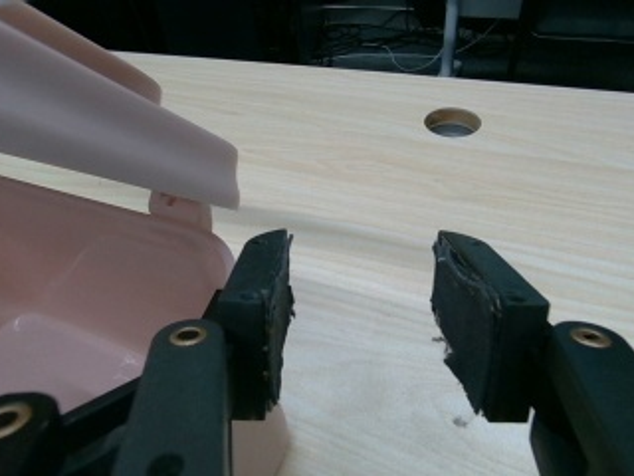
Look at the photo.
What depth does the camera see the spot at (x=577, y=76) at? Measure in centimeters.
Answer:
I'd estimate 153.2 centimeters.
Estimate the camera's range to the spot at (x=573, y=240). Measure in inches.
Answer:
Roughly 10.9 inches.
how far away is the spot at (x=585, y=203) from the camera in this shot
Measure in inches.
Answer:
The camera is 11.7 inches from the spot at (x=585, y=203).
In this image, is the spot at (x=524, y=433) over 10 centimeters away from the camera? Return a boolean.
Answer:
True
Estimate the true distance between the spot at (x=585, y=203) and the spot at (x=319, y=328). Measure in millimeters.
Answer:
Roughly 208 millimeters in a straight line.
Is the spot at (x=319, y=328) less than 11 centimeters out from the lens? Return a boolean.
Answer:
False
